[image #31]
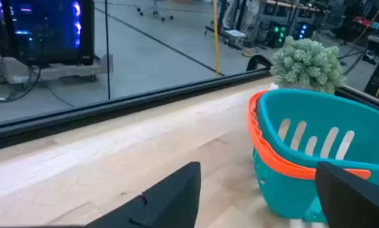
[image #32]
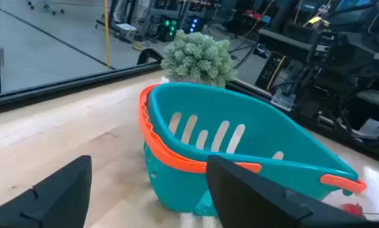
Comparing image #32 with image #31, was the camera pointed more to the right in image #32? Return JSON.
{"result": "yes"}
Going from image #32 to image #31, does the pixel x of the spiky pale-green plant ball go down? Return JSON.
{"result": "no"}
